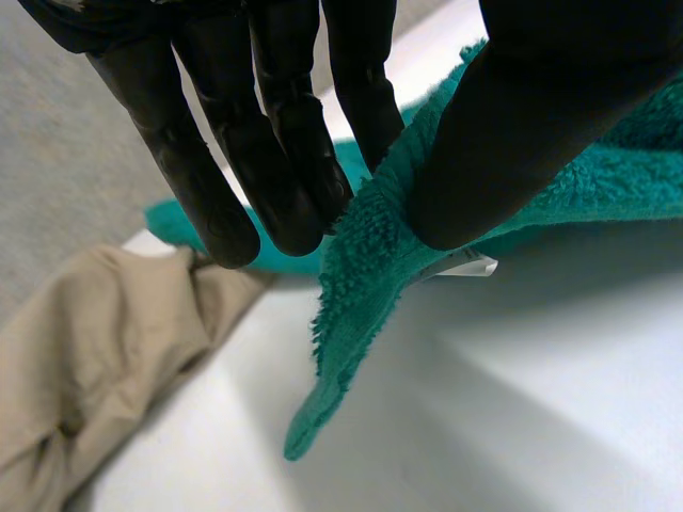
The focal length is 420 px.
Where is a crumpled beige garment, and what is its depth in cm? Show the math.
Pixel: (96, 363)
Opposite edges: (35, 294), (149, 405)
Span in the image = √((149 - 35)² + (405 - 294)²) = 159 px
Real span ≈ 8.8 cm
Depth = focal length · real span / span in the image = 420 · 8.8 / 159 = 23.2 cm
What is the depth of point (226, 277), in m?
0.282
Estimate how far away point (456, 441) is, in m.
0.147
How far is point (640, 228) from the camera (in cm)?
17.6
